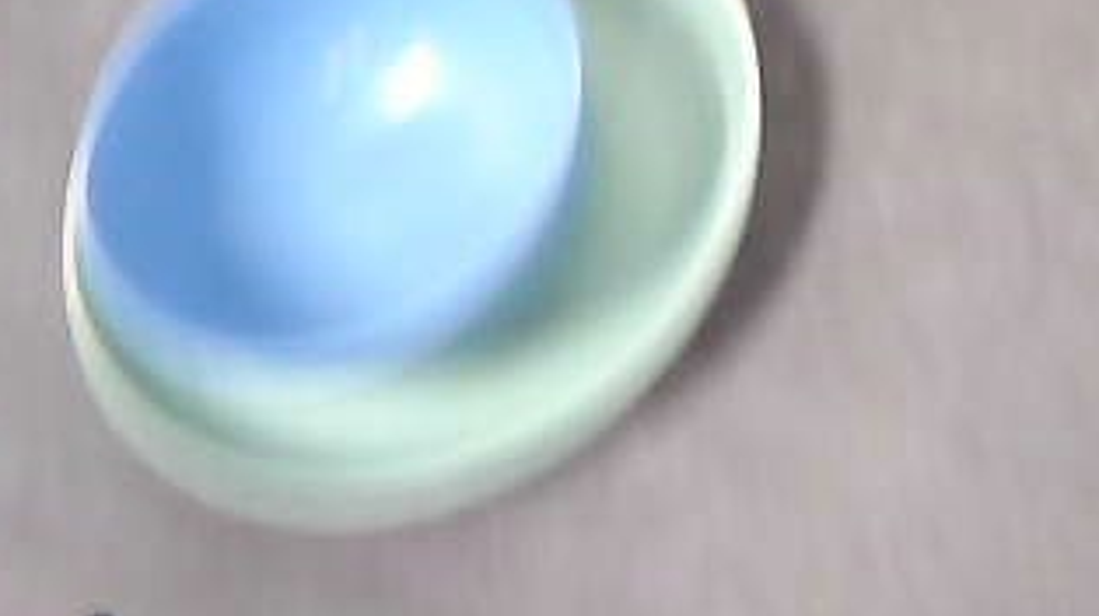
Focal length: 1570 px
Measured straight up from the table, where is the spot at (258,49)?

0.031 metres

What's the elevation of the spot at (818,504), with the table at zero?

0.000 metres

